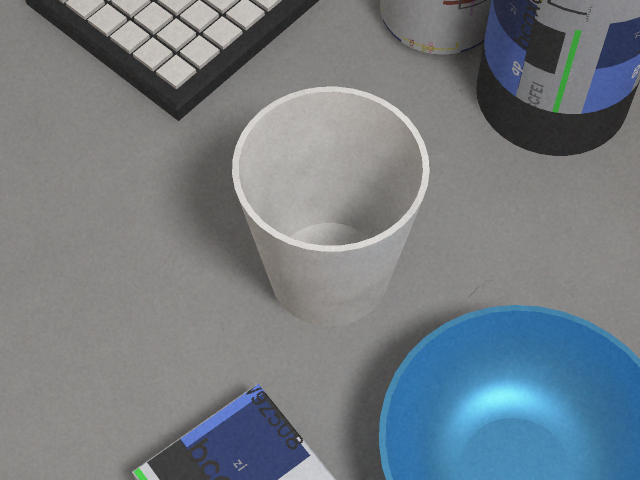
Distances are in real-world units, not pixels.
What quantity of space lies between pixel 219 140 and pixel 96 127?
0.232 ft

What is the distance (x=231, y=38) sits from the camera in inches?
27.01

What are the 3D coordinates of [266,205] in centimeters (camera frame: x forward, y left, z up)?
(59.4, 2.7, 1.7)

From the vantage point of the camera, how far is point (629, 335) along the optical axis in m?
0.610

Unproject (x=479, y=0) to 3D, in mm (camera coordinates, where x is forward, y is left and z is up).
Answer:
(659, -88, 133)

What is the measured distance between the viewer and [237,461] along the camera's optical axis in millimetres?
551

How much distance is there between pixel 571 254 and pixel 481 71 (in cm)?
11.6

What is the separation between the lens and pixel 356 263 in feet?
1.754

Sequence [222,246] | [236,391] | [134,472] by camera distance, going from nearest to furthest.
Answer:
[134,472]
[236,391]
[222,246]

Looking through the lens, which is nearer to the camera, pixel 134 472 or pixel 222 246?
pixel 134 472

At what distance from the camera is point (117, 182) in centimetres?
65.7

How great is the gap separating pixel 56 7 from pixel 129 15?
1.75 inches

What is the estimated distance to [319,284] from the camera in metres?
0.557

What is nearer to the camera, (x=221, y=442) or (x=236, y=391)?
(x=221, y=442)

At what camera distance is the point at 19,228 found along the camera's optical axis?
2.108ft

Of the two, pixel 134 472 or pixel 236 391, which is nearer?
pixel 134 472

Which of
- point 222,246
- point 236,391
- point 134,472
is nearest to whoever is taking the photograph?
point 134,472

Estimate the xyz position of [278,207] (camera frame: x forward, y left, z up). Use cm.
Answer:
(60.8, 2.1, 1.7)

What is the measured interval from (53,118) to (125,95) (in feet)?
0.141

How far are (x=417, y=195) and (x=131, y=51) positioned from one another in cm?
23.3

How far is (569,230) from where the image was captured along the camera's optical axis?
641 mm

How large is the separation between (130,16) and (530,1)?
245 millimetres

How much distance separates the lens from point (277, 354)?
1.986ft
